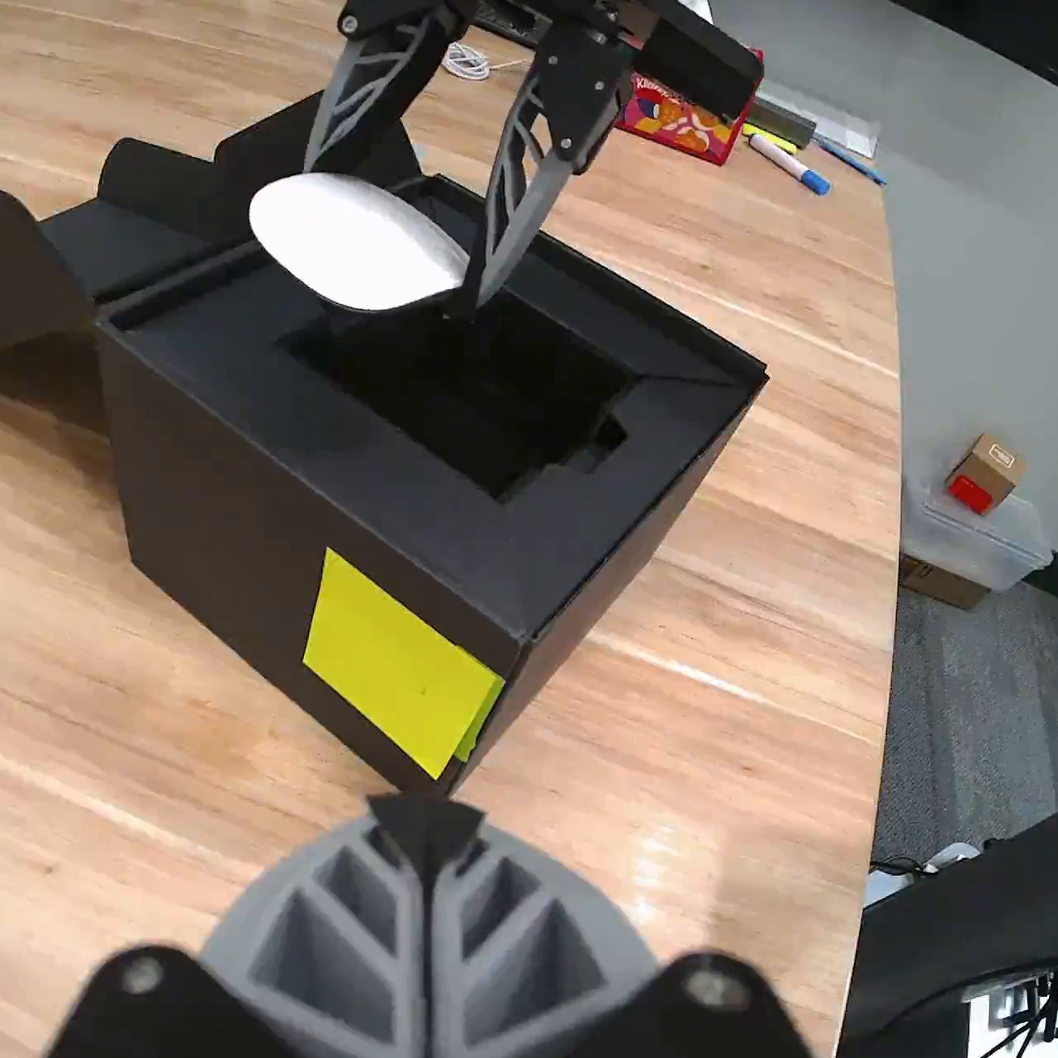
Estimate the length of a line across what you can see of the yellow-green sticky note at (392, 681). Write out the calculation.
Real size ≈ 8.4 cm
Edge pixels: (311, 620), (475, 743)
Apparent size = √((475 - 311)² + (743 - 620)²) = 205 px
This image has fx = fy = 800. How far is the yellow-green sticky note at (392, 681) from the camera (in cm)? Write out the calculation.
Depth = focal length × real size / apparent size = 800 × 8.4 / 205 = 32.8 cm
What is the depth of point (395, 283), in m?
0.227
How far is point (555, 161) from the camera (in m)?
0.233
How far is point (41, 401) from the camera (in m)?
0.479
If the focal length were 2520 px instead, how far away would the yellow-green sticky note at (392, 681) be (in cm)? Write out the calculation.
Depth = focal length × real size / apparent size = 2520 × 8.4 / 205 = 103.3 cm
